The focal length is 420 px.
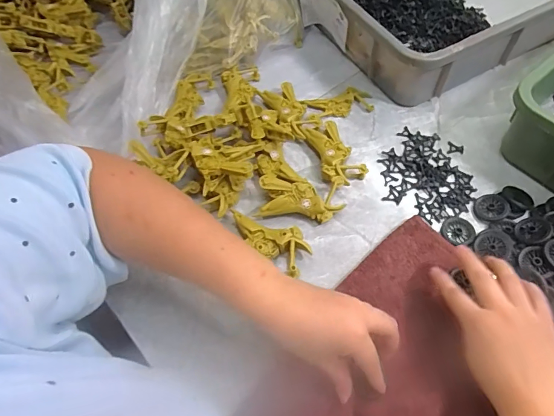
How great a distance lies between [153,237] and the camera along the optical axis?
1.170 ft

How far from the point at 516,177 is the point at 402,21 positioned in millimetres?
329

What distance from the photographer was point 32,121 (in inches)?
21.27

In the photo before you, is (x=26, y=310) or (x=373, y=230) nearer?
(x=26, y=310)

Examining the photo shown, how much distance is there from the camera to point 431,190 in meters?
0.512

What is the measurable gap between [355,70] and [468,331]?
42.7cm

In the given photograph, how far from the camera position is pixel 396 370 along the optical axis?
1.292 feet

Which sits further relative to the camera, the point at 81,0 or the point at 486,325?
the point at 81,0

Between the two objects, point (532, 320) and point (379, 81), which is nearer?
point (532, 320)

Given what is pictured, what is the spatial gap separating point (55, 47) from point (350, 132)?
0.475 m

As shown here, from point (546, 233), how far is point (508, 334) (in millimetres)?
167

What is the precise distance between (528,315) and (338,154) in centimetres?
27.2

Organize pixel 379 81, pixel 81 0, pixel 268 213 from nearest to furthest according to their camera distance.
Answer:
pixel 268 213, pixel 379 81, pixel 81 0

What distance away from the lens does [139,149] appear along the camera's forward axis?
507 mm

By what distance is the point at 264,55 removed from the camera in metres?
0.646

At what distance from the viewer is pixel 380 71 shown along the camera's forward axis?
1.932ft

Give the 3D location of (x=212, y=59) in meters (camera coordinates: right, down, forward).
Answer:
(-0.095, -0.222, 0.629)

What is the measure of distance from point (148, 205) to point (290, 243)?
16.5 centimetres

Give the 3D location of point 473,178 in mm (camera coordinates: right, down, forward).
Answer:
(251, -38, 521)

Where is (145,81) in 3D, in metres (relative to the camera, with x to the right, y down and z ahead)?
(-0.171, -0.167, 0.558)

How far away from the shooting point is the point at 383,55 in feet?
1.839

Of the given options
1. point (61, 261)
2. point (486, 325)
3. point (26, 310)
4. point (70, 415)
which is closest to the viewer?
point (70, 415)

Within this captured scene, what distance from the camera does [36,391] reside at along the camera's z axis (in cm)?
24.0
